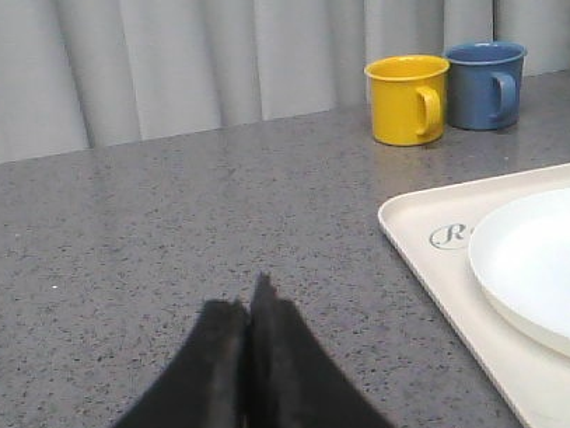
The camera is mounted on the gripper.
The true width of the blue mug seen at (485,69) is 63 mm.
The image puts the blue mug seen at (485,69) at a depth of 626 mm.
